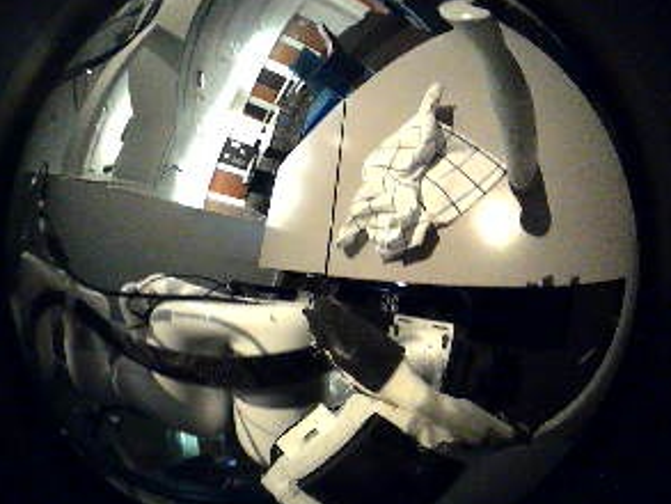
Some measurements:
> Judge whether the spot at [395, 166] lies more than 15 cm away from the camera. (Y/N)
Y
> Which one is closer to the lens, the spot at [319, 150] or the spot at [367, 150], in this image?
The spot at [367, 150]
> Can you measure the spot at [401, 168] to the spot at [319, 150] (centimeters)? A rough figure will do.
Roughly 59 cm
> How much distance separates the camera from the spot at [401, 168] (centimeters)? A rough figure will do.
Roughly 33 cm
